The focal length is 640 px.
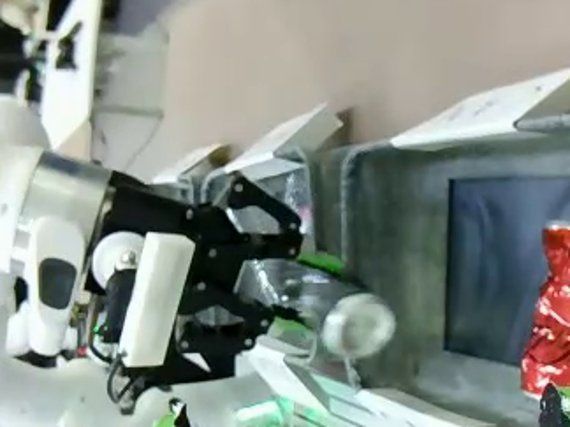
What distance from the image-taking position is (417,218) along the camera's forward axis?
58.8 cm

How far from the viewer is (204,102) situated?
112.3 centimetres

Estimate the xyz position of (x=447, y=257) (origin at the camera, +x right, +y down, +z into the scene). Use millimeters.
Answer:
(149, 40, 573)

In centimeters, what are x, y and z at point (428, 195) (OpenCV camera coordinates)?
(13.3, -1.7, 58.3)

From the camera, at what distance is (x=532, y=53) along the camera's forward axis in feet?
1.629

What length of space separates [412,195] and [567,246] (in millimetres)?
193

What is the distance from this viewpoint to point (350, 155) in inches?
21.40

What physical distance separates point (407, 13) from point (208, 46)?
56.5cm

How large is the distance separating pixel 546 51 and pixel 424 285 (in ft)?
0.791

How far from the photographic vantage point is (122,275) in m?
0.355

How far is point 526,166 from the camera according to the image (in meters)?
0.491

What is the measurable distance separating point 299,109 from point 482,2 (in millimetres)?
330

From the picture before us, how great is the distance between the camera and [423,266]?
1.920ft

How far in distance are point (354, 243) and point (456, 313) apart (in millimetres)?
113

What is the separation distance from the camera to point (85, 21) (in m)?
1.876

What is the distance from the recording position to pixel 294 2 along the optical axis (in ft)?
2.809

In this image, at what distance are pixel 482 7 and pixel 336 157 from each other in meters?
0.205

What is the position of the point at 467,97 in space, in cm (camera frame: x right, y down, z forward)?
(16.6, -10.9, 56.6)
